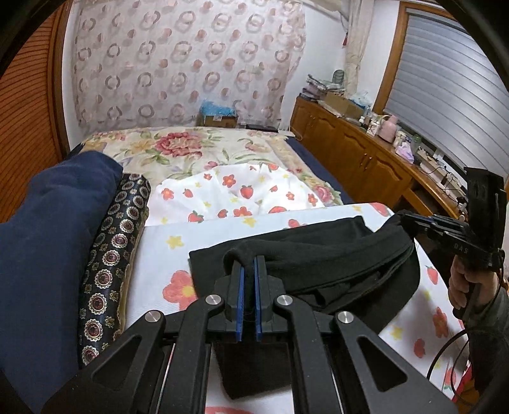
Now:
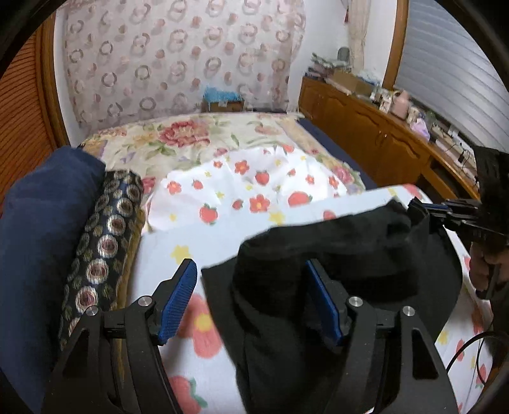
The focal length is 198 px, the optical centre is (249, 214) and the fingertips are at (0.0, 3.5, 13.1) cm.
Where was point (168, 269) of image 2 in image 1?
[165, 252]
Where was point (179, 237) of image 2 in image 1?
[174, 229]
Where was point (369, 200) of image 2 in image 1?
[332, 213]
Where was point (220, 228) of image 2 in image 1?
[206, 227]
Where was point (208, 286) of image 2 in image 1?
[193, 264]
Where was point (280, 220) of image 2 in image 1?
[252, 223]
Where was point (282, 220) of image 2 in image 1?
[254, 223]
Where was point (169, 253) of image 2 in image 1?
[165, 241]
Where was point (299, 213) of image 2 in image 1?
[268, 219]
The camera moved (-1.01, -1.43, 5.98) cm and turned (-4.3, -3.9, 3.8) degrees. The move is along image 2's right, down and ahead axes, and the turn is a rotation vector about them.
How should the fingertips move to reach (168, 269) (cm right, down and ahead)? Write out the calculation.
In image 1: (165, 252)
Lens distortion: small
Without the rotation = (165, 252) rotated by (4.3, 3.9, -3.8) degrees = (183, 241)
Shift in y = 241 - 269 = -28 px
Pixels from centre = 241 - 214 = 27 px
Depth = (focal length × move down - pixels from centre × move ahead) / shift = (198 × (-1.43) - 27 × 5.98) / (-28) = (-283.14 - 161.46) / (-28) = -444.6 / (-28) = 15.9 cm
Right of the camera ≈ -7.1 cm
Down from the camera ≈ 4.8 cm
From the fingertips = (right, down, depth) - fingertips = (-7.1, 4.8, 15.9) - (0.0, 3.5, 13.1) = (-7.1, 1.3, 2.8) cm
Between the fingers? no
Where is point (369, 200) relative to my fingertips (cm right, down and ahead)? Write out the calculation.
In image 1: (332, 213)
Lens distortion: too large to triangulate
Depth by eye ≈ 24.6 cm
Right of the camera ≈ 17.2 cm
Down from the camera ≈ -2.1 cm
From the fingertips = (right, down, depth) - fingertips = (17.2, -2.1, 24.6) - (0.0, 3.5, 13.1) = (17.2, -5.6, 11.5) cm
Between the fingers? no
